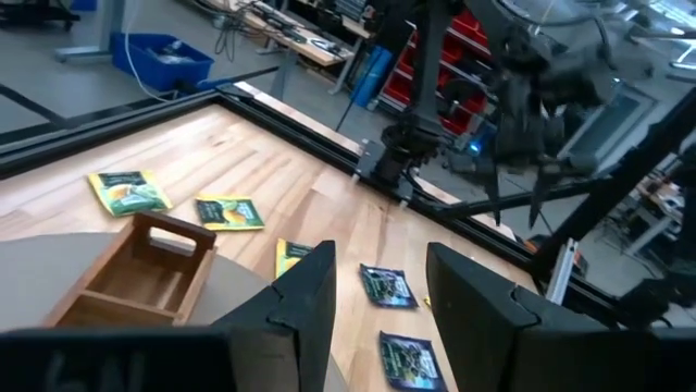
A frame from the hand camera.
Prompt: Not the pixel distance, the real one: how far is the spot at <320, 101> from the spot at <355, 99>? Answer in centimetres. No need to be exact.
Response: 50 cm

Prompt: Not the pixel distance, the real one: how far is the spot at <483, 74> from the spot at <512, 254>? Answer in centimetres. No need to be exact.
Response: 365 cm

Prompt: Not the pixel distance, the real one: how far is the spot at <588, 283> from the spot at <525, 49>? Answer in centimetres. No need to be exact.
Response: 57 cm

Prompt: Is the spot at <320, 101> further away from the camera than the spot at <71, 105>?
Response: Yes

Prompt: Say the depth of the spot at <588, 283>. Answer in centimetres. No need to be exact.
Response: 77 cm

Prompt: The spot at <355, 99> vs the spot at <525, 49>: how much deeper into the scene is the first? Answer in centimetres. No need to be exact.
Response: 359 cm

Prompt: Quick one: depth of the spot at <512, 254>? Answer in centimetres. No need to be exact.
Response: 71 cm

